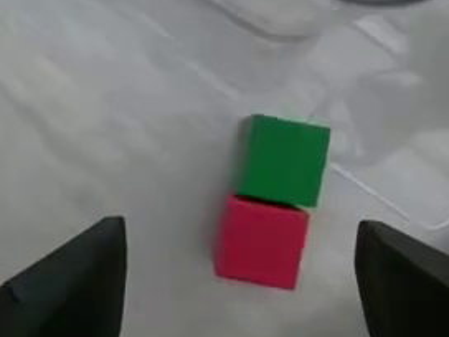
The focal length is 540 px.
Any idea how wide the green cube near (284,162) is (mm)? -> Side to side, the width of the green cube near (284,162) is about 29 millimeters.
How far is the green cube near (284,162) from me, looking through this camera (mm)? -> Measured from the camera, the green cube near (284,162) is 194 millimeters away.
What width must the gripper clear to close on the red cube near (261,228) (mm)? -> The red cube near (261,228) has a width of 31 millimeters.
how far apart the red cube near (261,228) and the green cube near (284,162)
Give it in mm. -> The direct distance between the red cube near (261,228) and the green cube near (284,162) works out to 26 millimeters.
